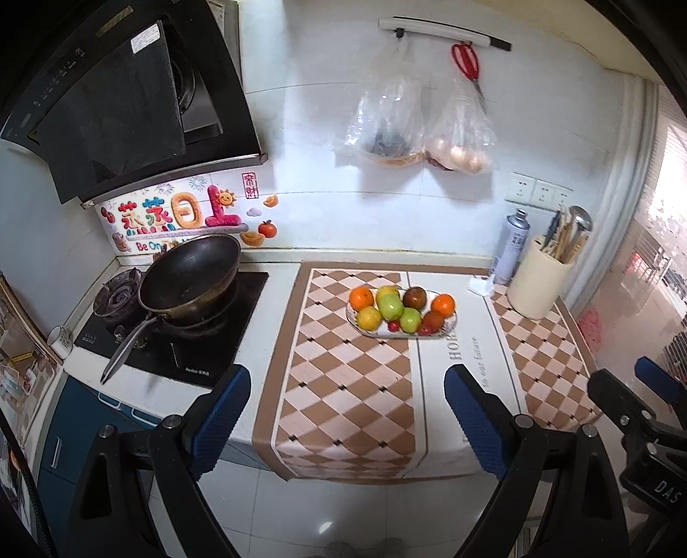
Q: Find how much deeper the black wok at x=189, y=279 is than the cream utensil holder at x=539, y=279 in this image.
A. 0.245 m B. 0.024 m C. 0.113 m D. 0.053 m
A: C.
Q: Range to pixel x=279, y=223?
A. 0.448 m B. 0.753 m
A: B.
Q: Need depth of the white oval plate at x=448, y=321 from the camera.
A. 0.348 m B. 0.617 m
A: B.
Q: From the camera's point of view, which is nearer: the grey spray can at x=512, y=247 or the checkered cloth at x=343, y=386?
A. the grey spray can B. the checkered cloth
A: B.
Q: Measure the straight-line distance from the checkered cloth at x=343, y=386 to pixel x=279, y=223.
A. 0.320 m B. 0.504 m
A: B.
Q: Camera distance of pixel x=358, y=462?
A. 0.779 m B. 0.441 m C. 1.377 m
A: B.
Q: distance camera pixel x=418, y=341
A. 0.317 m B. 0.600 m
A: B.
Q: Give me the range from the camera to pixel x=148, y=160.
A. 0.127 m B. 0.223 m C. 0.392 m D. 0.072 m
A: C.
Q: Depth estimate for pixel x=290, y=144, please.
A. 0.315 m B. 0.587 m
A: B.
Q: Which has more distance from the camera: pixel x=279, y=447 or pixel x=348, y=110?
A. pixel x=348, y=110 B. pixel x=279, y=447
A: A.
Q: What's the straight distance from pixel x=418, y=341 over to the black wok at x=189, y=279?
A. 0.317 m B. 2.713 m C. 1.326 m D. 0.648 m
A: D.
